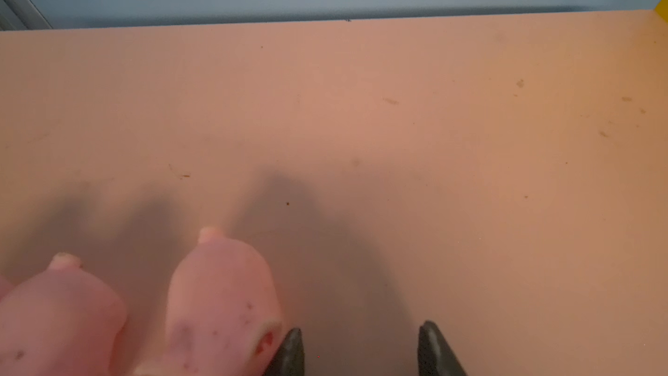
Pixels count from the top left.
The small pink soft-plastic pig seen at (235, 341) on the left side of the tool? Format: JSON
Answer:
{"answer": true}
